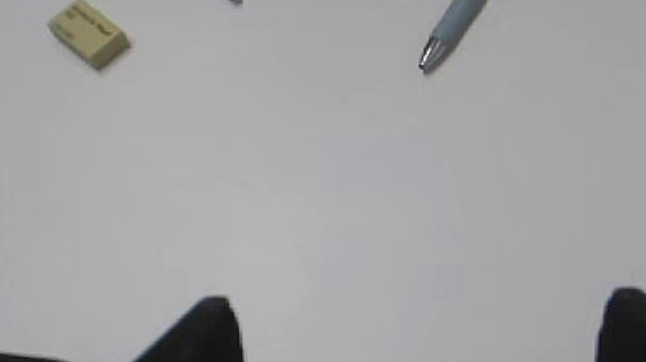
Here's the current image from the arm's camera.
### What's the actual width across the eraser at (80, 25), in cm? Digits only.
2.1

